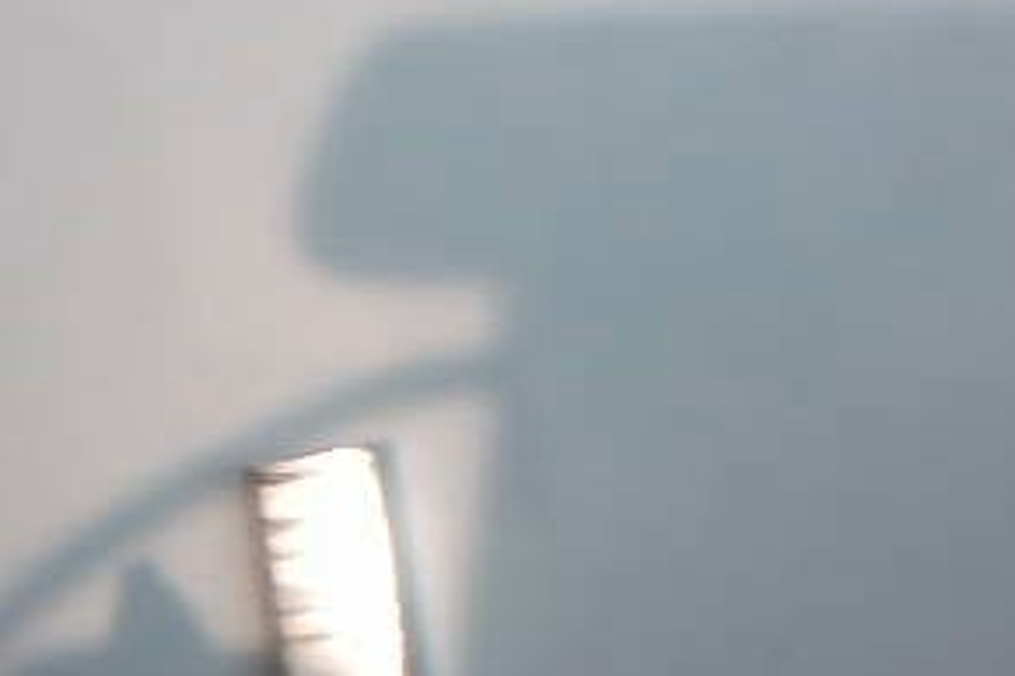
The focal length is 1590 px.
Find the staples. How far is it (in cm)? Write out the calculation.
Position in the image: (334, 649)
Edge pixels: (263, 661), (415, 642)
Size in the image = sqrt((415 - 263)**2 + (661 - 642)**2) = 153 px
Real size ~ 1.4 cm
Depth = focal length * real size / size in the image = 1590 * 1.4 / 153 = 14.5 cm
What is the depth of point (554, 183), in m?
0.15
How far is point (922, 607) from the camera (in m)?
0.14
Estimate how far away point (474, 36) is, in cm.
15.1
